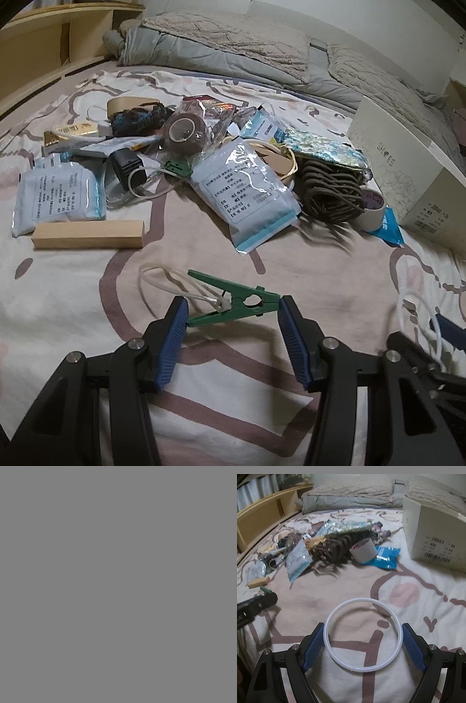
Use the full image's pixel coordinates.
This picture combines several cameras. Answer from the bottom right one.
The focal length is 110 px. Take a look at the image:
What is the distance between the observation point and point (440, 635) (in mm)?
96

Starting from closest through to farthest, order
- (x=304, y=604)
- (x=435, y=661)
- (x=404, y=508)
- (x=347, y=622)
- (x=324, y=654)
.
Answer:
(x=435, y=661), (x=324, y=654), (x=347, y=622), (x=304, y=604), (x=404, y=508)

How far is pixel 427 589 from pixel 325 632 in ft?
0.51

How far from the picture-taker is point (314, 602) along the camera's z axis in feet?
0.51

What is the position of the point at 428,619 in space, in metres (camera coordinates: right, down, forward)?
(0.099, 0.039, 0.114)

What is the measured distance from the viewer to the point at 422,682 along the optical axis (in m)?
0.03

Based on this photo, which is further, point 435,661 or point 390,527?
point 390,527

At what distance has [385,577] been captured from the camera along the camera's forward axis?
6.63 inches

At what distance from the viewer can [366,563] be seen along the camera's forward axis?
18.9 centimetres

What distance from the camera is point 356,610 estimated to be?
0.14 meters

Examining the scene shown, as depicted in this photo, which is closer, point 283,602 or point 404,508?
point 283,602

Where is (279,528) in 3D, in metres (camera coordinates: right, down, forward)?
(-0.401, -0.330, 0.448)

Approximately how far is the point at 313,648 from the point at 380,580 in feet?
0.43

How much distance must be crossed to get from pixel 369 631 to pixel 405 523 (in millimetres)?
322

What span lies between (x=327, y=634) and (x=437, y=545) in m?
0.23

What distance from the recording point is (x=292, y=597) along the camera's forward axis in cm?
17.1

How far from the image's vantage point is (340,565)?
0.20 m

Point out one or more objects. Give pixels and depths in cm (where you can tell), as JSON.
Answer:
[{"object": "white ring", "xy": [363, 634]}, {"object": "bed", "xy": [444, 632], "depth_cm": 9.6}, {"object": "shoebox", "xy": [446, 542], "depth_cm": 13.6}]
